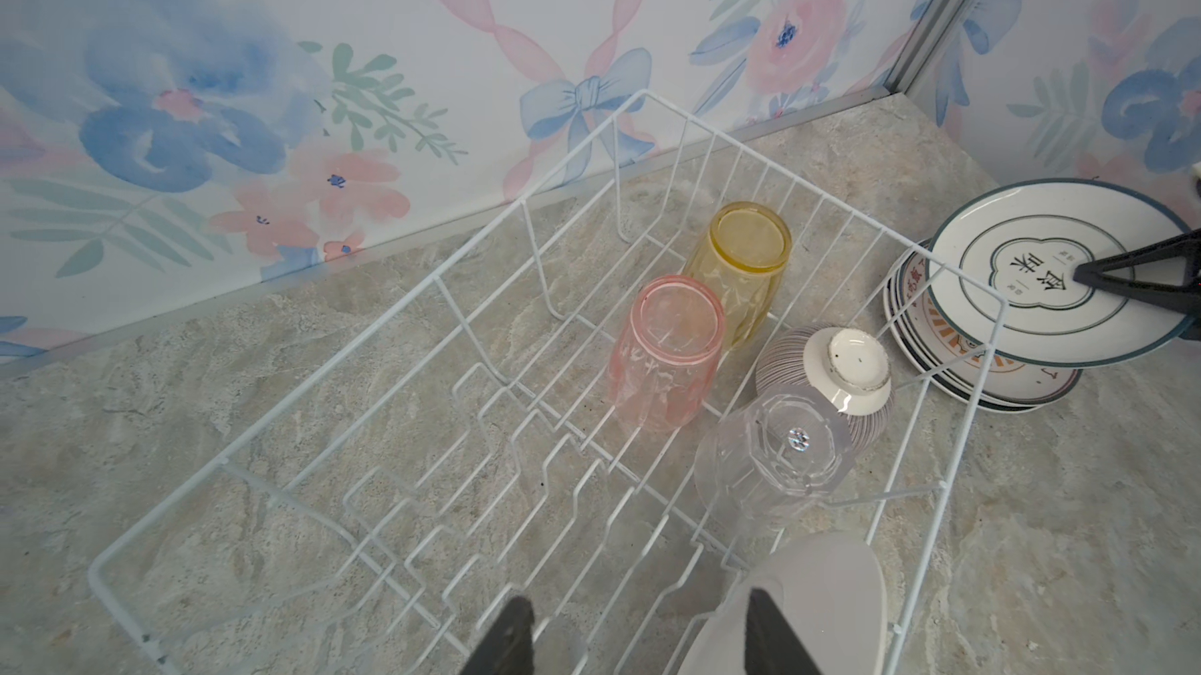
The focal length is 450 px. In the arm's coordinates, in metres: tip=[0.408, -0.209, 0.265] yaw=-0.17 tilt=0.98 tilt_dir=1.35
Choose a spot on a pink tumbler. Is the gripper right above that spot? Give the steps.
Pink tumbler: at (662, 365)
Spot straight below the gripper: (595, 631)
Error right in the picture ≈ 0.035 m
Error up in the picture ≈ 0.136 m
Picture right, in the arm's axes = (cos(yaw), sin(yaw)) = (cos(-0.17), sin(-0.17)) = (0.986, -0.169)
Picture up, in the arm's axes = (-sin(yaw), cos(yaw)) = (0.169, 0.986)
Move = error right * picture right + error up * picture up = 0.035 * (0.986, -0.169) + 0.136 * (0.169, 0.986) = (0.057, 0.128) m
Goal = tip + move = (0.408, -0.209) + (0.057, 0.128) = (0.465, -0.081) m
Distance to move = sqrt(0.057^2 + 0.128^2) = 0.140 m
Lined up (within 0.02 m)? 0.140 >= 0.02, so no
